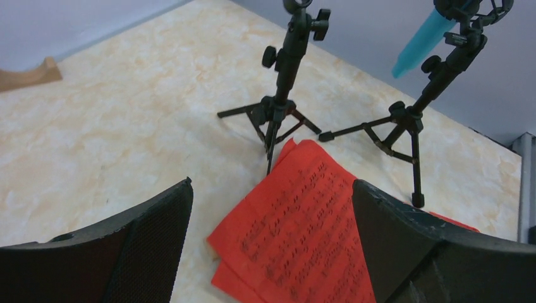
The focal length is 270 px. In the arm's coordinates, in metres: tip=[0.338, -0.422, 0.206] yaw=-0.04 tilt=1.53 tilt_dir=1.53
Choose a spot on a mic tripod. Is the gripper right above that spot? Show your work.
Mic tripod: pixel (444, 71)
Where the gripper would land: (248, 265)
Error right in the image: about 0.192 m
Error up in the image: about 0.177 m
Image right, in the arm's axes = (cos(yaw), sin(yaw)) = (cos(-0.04), sin(-0.04)) = (0.999, -0.040)
Image up, in the arm's axes = (-sin(yaw), cos(yaw)) = (0.040, 0.999)
Move = error right * image right + error up * image up = 0.192 * (0.999, -0.040) + 0.177 * (0.040, 0.999) = (0.199, 0.169) m
Target = tip + move = (0.338, -0.422) + (0.199, 0.169) = (0.537, -0.253) m
Length of the move = sqrt(0.199^2 + 0.169^2) = 0.261 m
Lined up (within 0.02 m)? 0.261 >= 0.02, so no
